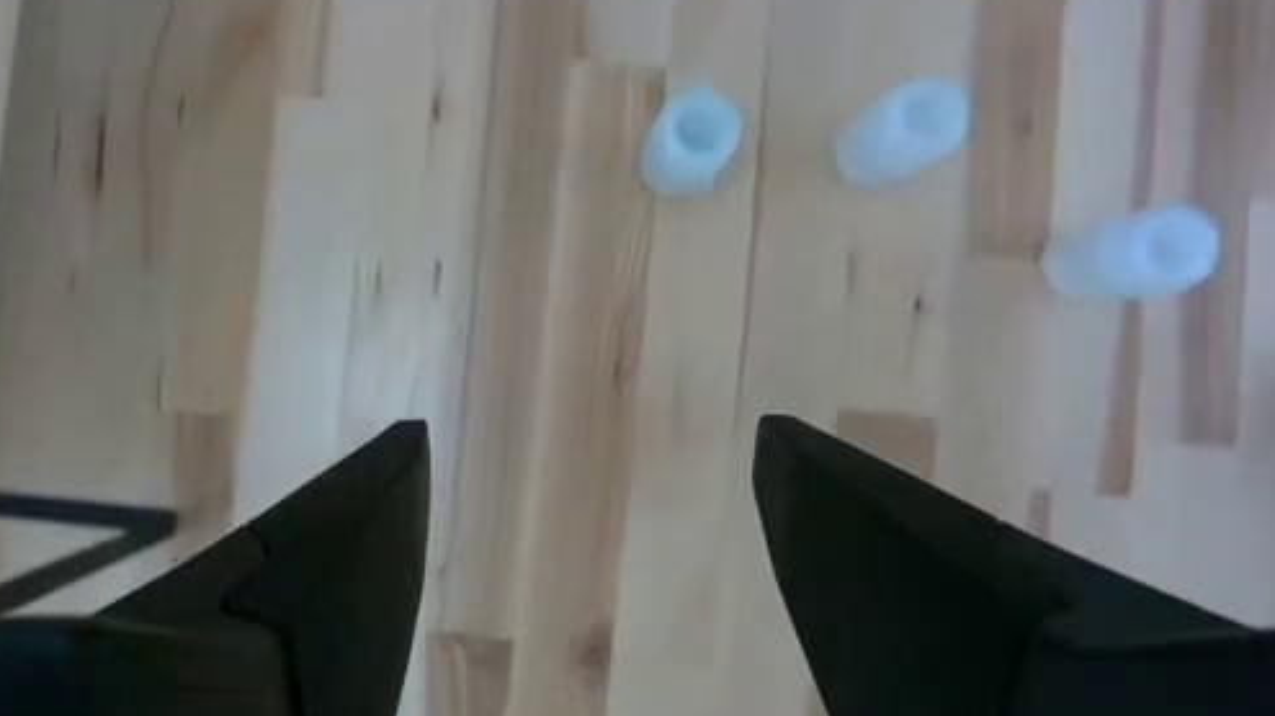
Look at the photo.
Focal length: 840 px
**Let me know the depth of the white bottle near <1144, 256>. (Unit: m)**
Somewhere near 0.313 m.

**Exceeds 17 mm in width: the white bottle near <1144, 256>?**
yep

